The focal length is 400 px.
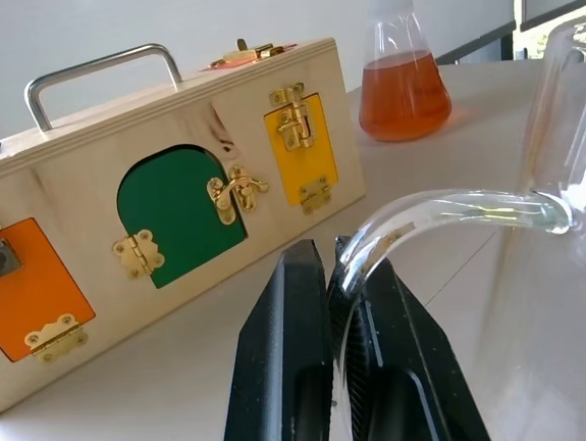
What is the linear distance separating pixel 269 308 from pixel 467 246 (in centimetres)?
20.9

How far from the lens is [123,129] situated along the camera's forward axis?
221 mm

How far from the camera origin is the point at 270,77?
0.863ft

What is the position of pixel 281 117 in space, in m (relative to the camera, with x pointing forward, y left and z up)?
(0.276, 0.008, 0.070)

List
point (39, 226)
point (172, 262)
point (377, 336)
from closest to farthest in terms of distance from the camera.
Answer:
point (377, 336)
point (39, 226)
point (172, 262)

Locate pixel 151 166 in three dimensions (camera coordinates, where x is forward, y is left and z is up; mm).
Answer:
(235, 83, 31)

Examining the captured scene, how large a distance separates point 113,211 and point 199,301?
85mm

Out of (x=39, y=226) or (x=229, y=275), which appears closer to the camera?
(x=39, y=226)

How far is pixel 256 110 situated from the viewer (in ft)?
0.865

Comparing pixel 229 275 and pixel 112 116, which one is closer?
pixel 112 116

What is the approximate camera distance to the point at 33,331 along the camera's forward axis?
0.222 metres

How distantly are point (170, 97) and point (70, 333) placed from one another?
0.493ft

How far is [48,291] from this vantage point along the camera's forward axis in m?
0.220

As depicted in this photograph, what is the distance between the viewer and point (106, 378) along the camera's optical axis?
0.233 meters

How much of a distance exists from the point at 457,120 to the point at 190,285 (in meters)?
0.341

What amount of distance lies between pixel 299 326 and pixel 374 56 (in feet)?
1.301

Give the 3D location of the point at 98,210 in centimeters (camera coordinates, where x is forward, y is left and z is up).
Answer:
(22.3, 11.0, 0.5)

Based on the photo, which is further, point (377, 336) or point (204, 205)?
point (204, 205)

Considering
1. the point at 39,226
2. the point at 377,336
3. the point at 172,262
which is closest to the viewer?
the point at 377,336

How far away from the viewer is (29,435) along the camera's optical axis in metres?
0.210

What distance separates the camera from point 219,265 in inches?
11.03

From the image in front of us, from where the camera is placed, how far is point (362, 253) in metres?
0.077

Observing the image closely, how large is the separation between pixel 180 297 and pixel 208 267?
0.027m
